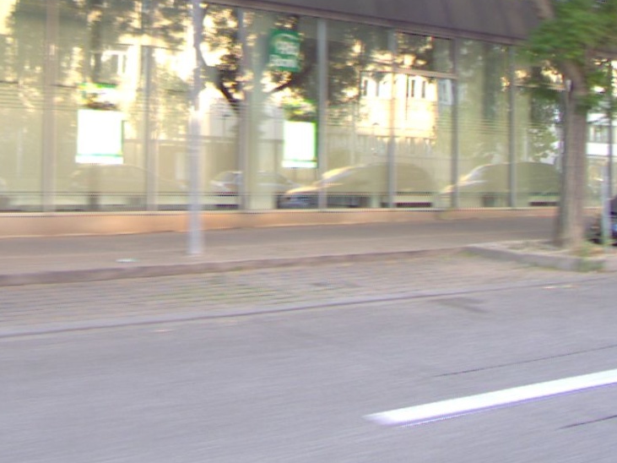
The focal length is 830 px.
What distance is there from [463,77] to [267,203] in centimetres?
605

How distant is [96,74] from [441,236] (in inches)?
248

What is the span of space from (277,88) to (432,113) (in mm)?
3399

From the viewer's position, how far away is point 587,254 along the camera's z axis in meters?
12.7

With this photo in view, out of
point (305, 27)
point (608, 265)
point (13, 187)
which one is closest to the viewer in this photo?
point (13, 187)

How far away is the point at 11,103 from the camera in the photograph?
43.3ft

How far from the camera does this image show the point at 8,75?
12992 mm

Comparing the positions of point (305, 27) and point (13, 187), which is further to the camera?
point (305, 27)

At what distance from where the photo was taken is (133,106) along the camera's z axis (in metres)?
14.7

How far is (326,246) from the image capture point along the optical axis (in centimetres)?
1209

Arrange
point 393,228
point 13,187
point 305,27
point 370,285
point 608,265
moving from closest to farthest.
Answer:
1. point 370,285
2. point 13,187
3. point 608,265
4. point 393,228
5. point 305,27

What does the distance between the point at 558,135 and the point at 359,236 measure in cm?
329

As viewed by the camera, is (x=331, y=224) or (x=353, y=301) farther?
(x=331, y=224)

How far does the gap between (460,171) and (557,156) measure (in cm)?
528

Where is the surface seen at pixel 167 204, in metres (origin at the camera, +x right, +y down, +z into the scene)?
(-2.59, -0.47, 15.22)

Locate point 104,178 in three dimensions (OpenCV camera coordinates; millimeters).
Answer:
(-3190, -780, 12799)

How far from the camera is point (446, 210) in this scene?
18.2 meters

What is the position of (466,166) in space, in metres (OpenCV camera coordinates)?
(3.31, -1.39, 19.25)

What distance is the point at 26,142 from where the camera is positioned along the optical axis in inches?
462

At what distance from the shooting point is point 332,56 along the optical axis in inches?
703

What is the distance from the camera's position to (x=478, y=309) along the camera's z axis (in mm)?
8926

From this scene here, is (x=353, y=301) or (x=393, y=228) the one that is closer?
(x=353, y=301)

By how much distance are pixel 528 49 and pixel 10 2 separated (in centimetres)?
788
